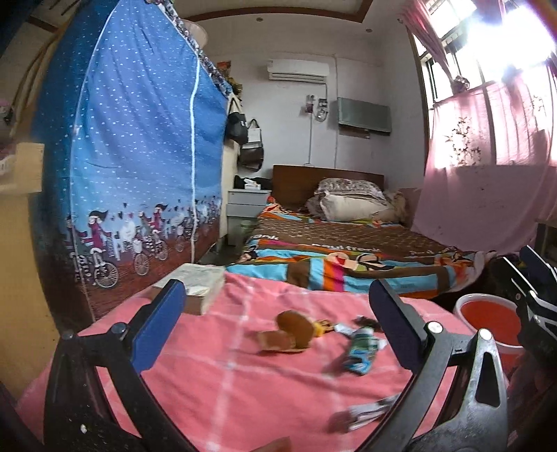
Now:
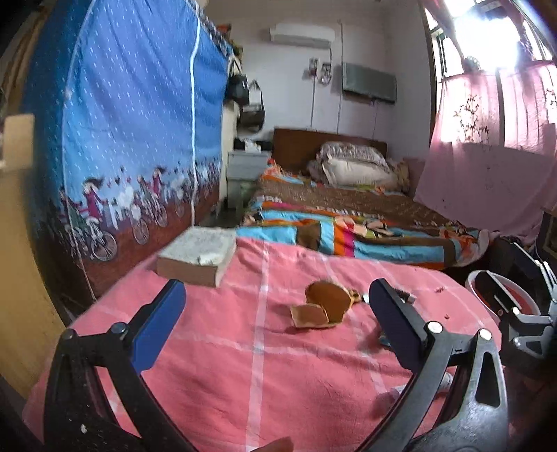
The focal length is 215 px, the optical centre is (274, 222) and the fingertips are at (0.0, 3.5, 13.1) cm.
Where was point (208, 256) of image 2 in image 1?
[196, 288]
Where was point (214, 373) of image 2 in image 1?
[190, 382]
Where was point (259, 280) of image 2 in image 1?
[240, 310]
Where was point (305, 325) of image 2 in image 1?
[272, 348]
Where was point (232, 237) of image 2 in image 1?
[219, 273]
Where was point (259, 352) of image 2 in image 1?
[230, 368]
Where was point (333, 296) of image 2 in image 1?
[297, 324]
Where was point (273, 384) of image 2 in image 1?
[239, 394]
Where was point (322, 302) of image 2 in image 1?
[290, 329]
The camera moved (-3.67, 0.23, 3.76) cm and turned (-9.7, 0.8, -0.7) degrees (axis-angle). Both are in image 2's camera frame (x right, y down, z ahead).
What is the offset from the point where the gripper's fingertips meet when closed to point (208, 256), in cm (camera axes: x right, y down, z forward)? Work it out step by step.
In image 1: (196, 288)
Lens distortion: too large to triangulate
Depth by eye ≈ 26.7 cm
Right of the camera ≈ -8.6 cm
Down from the camera ≈ 4.5 cm
From the fingertips = (right, down, depth) - fingertips = (-8.6, 4.5, 26.7) - (0.0, 3.5, 13.1) = (-8.6, 1.0, 13.6) cm
Is that point where the fingertips would close? no
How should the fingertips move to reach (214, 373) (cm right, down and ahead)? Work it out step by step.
In image 1: (190, 382)
Lens distortion: too large to triangulate
Depth by eye ≈ 13.8 cm
Right of the camera ≈ -4.9 cm
Down from the camera ≈ 12.4 cm
From the fingertips = (right, down, depth) - fingertips = (-4.9, 12.4, 13.8) - (0.0, 3.5, 13.1) = (-4.9, 8.9, 0.7) cm
Is that point where the fingertips would close? no
